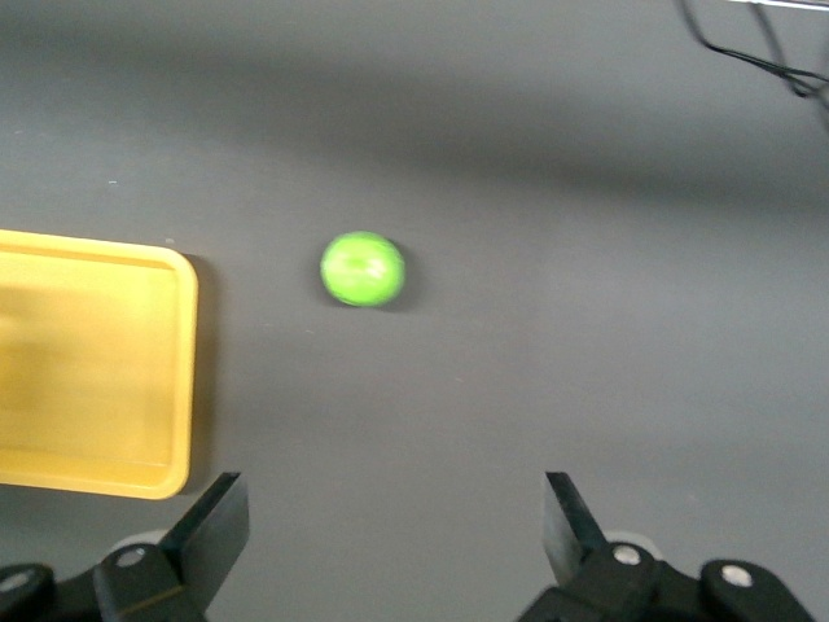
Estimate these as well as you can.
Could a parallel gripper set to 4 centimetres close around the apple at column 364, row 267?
nope
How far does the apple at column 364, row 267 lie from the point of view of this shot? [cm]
The camera is 44.9 centimetres from the apple at column 364, row 267.
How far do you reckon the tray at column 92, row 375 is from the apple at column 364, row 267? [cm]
I'd say 33.3 centimetres.
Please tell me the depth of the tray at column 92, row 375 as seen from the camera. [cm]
The camera is 53.6 centimetres from the tray at column 92, row 375.
